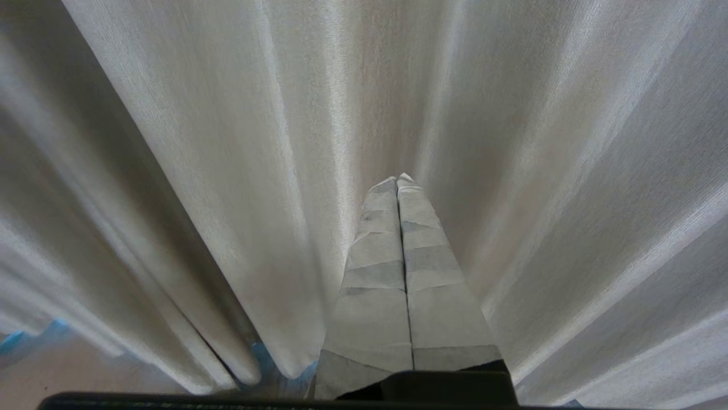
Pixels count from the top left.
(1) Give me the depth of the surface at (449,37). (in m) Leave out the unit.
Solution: 0.145
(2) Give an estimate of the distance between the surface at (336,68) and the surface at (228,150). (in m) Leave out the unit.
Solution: 0.072
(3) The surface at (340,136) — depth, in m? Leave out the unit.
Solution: 0.174
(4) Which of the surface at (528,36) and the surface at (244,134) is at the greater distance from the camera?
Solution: surface at (244,134)
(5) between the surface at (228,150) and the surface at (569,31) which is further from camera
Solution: surface at (228,150)
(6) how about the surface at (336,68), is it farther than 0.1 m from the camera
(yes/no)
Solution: yes
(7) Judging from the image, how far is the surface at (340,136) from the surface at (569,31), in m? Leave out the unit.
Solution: 0.101
